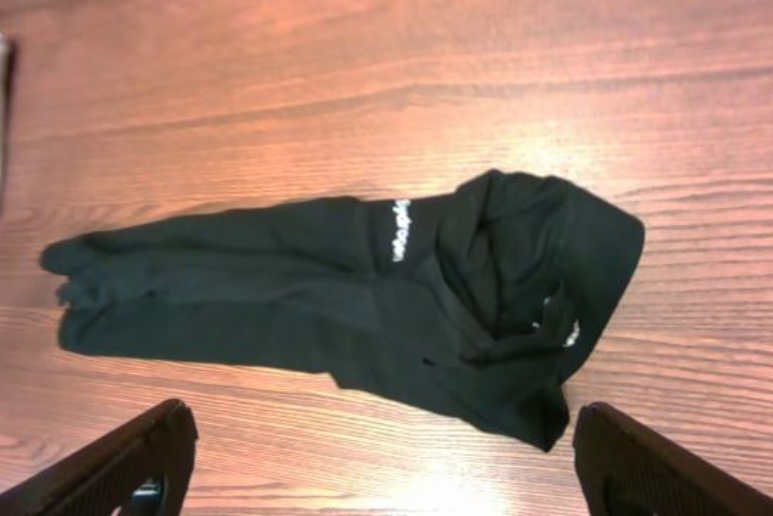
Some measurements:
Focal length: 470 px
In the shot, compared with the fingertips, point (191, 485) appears lower.
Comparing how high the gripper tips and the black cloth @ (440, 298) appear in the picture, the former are lower.
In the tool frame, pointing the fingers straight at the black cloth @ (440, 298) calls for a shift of 4 cm right and 10 cm down.
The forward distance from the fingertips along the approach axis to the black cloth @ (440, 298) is 23 cm.
